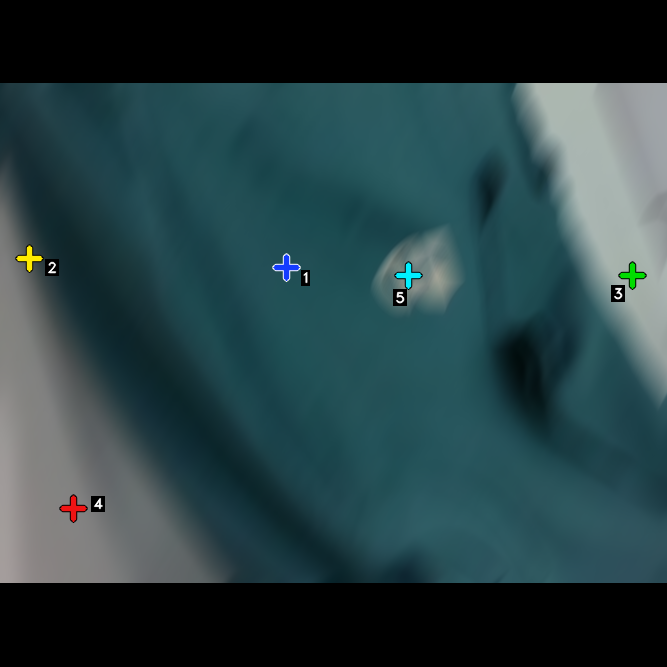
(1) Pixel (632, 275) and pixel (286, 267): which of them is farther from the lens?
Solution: That's pixel (632, 275).
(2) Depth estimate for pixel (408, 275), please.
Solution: About 35.5 centimetres from the camera.
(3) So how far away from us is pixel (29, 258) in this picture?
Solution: 19.6 centimetres, roughly.
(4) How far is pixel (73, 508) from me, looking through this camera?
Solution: The depth is 18.4 centimetres.
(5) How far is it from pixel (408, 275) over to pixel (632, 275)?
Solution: Straight line: 40.7 centimetres.
